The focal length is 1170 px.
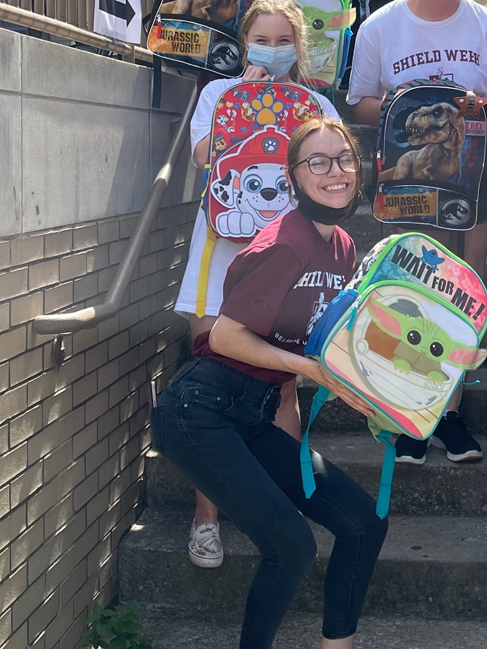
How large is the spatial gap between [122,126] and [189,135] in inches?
27.1

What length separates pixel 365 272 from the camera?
2.98 meters

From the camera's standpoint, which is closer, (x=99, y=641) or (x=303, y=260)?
(x=303, y=260)

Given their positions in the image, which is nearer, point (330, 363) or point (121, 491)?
point (330, 363)

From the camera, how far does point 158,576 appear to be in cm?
424

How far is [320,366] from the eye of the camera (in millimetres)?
3053

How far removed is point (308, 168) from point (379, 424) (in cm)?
75

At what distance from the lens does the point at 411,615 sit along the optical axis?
4.09 meters

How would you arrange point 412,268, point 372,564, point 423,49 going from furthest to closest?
point 423,49
point 372,564
point 412,268

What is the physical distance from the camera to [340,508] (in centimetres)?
351

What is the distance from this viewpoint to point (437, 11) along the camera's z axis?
13.6 feet

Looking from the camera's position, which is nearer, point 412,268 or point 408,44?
point 412,268

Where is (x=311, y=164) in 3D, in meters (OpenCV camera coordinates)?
(0.19, -0.45, 3.28)

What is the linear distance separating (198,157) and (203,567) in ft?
4.58

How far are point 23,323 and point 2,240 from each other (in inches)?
11.4

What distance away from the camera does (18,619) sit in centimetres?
350

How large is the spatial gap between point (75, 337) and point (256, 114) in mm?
944

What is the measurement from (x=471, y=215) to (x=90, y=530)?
1.67m

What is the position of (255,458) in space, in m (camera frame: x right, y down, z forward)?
(0.04, 0.39, 3.51)

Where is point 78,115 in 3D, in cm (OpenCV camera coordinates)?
(-55, -70, 390)

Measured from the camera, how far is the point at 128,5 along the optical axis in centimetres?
459

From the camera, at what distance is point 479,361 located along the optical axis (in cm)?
298

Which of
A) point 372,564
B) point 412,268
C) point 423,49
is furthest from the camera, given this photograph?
point 423,49
